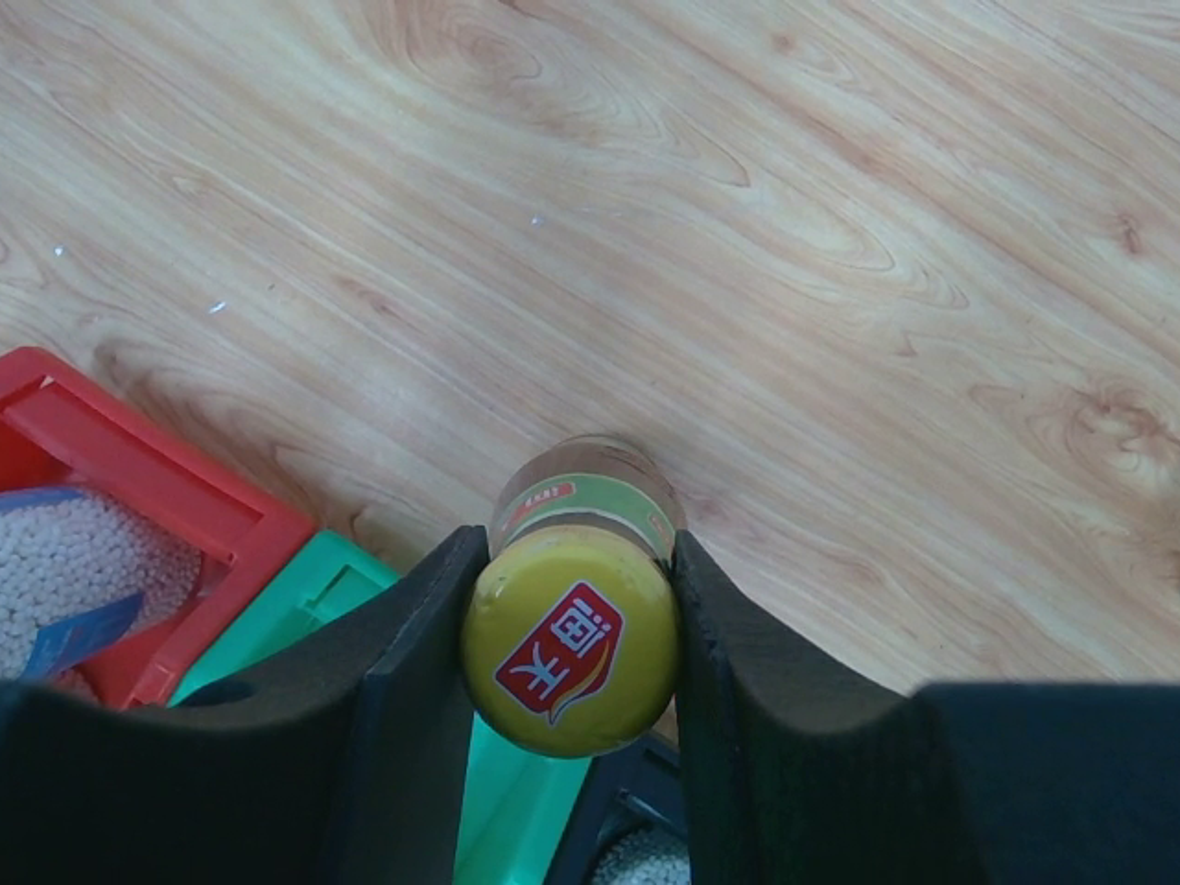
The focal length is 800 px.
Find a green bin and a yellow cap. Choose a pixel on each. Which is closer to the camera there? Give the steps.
Green bin: at (524, 784), depth ≈ 26.6 cm
Yellow cap: at (572, 613), depth ≈ 11.1 cm
Depths: 11.1 < 26.6
Closer to the camera: yellow cap
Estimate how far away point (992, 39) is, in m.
0.292
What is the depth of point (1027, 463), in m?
0.302
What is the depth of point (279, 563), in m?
0.262
